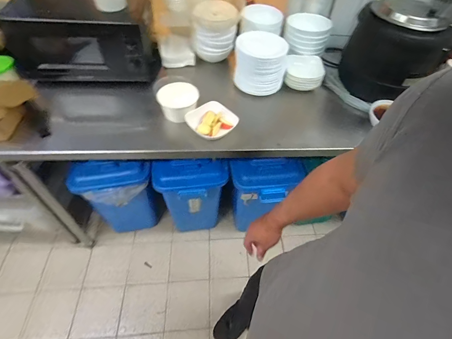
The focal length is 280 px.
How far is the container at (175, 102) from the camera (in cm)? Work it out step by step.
Endpoints: (155, 96), (199, 96)
Actual size: about 15.8 cm
Size in the image = 199 - 155 = 44 px
Depth = focal length * actual size / size in the image = 280 * 15.8 / 44 = 100.5 cm
